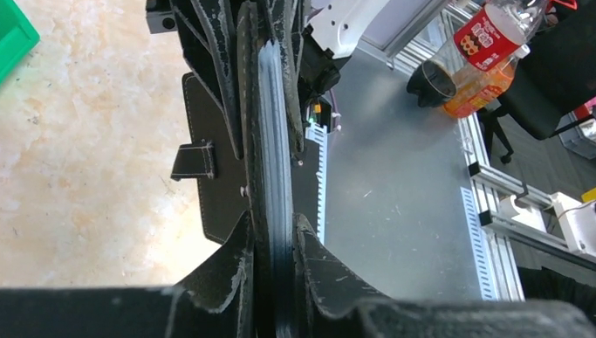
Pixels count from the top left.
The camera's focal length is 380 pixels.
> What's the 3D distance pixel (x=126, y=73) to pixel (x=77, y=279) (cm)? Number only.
29.5
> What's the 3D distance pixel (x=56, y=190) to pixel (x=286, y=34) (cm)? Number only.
39.3
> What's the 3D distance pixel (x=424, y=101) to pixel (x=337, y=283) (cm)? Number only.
86.5
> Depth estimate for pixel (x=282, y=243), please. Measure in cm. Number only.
10.9
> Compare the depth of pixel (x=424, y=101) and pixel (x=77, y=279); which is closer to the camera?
pixel (x=77, y=279)
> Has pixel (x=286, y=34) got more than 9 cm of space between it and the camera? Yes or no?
Yes.
